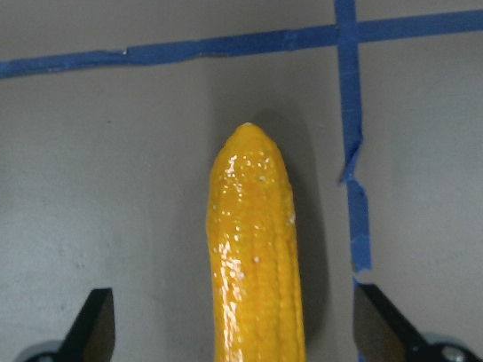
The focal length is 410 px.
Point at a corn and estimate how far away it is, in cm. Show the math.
Location: (250, 217)
Opposite edges: (208, 246), (295, 241)
Span in the image = sqrt((295 - 208)^2 + (246 - 241)^2) = 87 px
True span: about 3.8 cm
Depth = focal length * true span / span in the image = 410 * 3.8 / 87 = 17.9 cm
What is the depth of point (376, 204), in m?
0.21
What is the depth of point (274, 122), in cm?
20.3
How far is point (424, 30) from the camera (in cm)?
19.7
